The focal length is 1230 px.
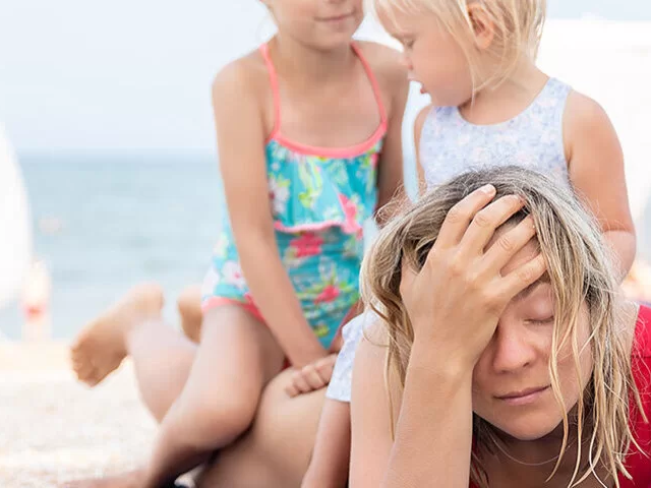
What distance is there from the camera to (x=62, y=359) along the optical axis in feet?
36.4

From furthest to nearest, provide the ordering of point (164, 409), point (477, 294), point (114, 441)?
point (114, 441)
point (164, 409)
point (477, 294)

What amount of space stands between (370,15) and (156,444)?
121 centimetres

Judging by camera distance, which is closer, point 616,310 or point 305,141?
point 616,310

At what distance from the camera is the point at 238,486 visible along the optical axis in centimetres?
316

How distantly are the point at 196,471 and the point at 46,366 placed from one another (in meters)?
6.94

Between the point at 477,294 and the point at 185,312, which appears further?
the point at 185,312

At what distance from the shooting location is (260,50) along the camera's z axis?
3.27m

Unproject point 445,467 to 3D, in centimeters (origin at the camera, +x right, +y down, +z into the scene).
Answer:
(18, 34, 188)

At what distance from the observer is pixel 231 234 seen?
11.2ft

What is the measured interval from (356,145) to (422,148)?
316mm

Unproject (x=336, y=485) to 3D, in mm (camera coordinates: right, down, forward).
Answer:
(21, 467, 2367)

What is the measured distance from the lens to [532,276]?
176 cm

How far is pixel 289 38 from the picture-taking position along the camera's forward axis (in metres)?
3.19

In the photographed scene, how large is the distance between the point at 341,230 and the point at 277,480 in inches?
28.2

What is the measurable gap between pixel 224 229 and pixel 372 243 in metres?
1.60

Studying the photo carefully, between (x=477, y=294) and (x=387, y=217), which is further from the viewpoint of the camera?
(x=387, y=217)

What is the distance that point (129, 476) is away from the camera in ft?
10.5

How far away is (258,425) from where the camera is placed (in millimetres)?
3071

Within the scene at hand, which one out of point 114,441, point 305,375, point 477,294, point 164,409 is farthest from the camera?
point 114,441

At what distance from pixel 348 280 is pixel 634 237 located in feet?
3.13

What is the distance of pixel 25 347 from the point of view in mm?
12685

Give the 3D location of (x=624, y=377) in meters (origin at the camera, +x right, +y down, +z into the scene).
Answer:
(0.48, 0.21, 1.96)
